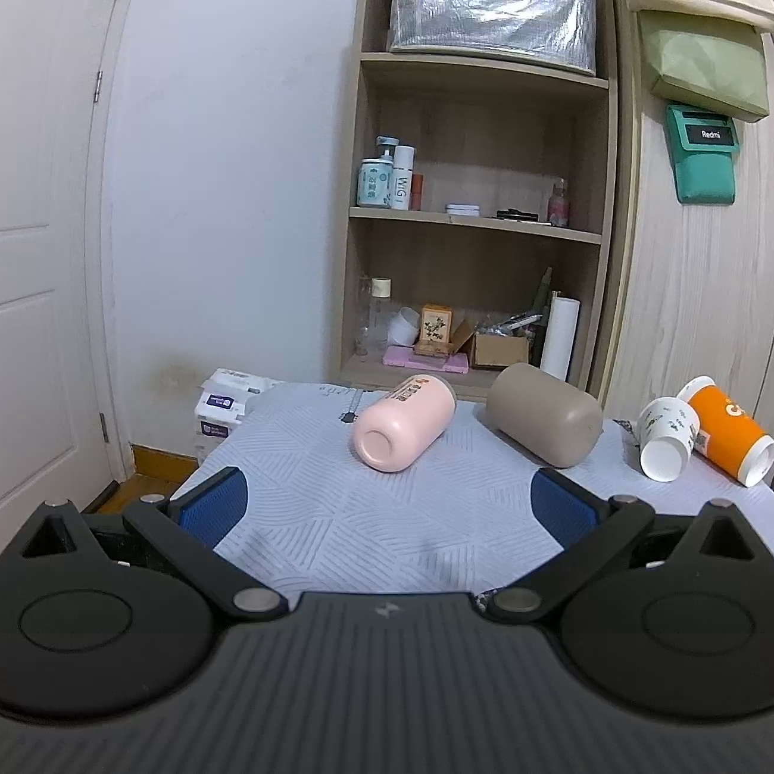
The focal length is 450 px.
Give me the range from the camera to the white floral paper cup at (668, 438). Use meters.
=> ~0.37 m.
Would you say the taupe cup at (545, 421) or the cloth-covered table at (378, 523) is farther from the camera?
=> The taupe cup.
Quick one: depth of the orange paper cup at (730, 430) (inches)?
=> ~15 in.
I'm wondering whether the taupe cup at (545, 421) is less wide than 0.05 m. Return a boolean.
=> False
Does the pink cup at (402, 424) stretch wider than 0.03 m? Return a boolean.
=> True
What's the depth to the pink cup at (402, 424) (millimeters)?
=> ~362 mm.
